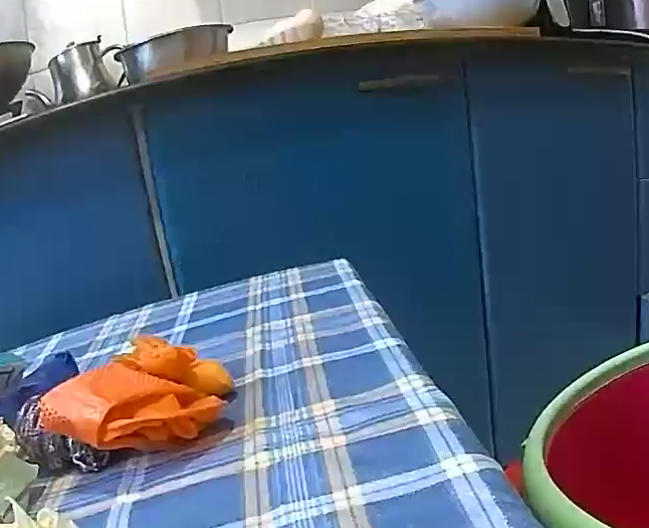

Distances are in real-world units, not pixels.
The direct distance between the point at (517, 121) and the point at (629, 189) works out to 29.9 cm.
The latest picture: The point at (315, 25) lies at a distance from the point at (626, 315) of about 79.8 cm.
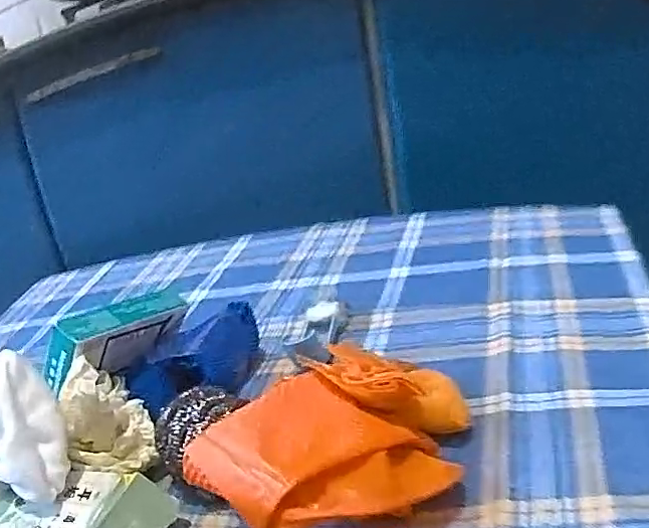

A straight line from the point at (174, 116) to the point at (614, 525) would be 57.1 cm long.
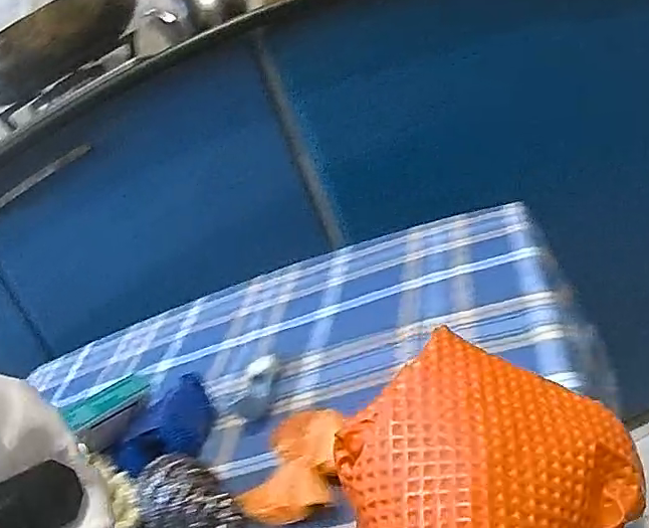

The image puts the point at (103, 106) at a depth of 64.5 cm.
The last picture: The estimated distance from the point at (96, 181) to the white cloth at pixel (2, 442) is 56.5 cm.
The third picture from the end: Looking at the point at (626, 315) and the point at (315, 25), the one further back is the point at (626, 315).
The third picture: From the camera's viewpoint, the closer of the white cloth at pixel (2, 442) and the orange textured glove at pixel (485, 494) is the orange textured glove.
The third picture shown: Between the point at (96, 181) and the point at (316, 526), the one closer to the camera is the point at (316, 526).
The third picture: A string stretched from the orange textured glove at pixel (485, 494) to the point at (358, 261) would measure 43.4 cm.
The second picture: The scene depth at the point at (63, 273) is 62.3 cm.
